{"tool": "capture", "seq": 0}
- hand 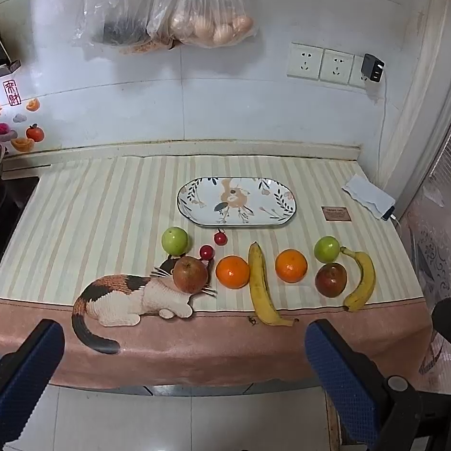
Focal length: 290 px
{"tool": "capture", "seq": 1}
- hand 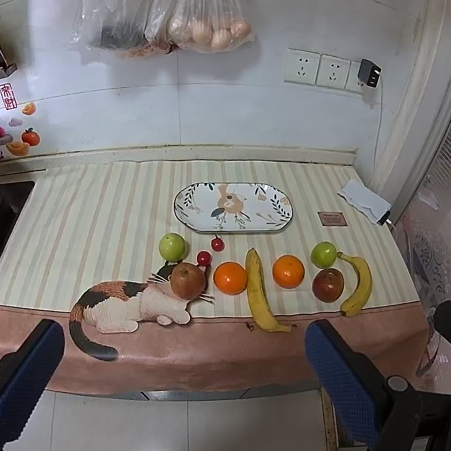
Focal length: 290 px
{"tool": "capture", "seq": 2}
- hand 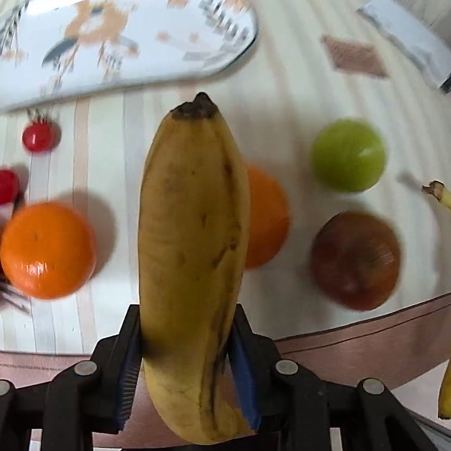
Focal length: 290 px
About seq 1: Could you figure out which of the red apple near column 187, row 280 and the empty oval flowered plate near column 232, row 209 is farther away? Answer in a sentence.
Between the red apple near column 187, row 280 and the empty oval flowered plate near column 232, row 209, the greater distance from the camera belongs to the empty oval flowered plate.
